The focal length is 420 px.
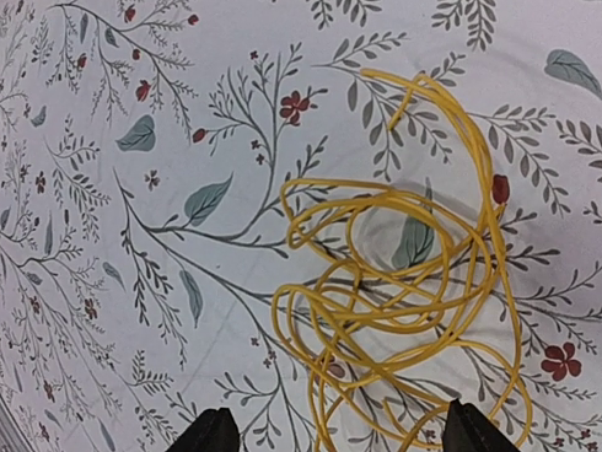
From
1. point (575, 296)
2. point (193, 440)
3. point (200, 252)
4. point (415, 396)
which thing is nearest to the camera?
point (193, 440)

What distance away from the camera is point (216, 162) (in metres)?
0.183

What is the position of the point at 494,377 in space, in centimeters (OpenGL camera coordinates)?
(6.7, -5.4, -13.0)

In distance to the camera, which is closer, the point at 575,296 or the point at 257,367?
the point at 575,296

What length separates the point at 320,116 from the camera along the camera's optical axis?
0.516 ft

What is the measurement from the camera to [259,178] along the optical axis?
0.172 metres

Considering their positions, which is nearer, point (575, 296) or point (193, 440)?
point (193, 440)

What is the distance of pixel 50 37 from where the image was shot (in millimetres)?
264

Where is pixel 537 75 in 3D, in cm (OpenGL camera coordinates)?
(7.8, 5.0, -11.8)

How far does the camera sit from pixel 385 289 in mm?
149

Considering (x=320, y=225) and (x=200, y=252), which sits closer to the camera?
(x=320, y=225)

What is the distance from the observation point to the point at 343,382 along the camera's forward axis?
150mm

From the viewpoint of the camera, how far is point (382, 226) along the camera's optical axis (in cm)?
14.8

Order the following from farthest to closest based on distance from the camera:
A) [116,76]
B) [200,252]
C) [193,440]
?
[116,76] > [200,252] > [193,440]

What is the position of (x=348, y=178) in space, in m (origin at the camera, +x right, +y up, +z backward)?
(0.017, 0.017, -0.153)

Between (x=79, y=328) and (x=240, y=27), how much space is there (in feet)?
0.699

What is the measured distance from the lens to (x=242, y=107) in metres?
0.175

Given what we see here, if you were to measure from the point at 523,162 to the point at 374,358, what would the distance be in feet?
0.292

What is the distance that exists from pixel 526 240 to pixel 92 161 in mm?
231

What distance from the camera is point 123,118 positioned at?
0.708 feet

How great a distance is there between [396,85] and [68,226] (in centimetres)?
22.3

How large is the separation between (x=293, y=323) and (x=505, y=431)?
3.70 inches

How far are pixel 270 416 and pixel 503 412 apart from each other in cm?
10.1
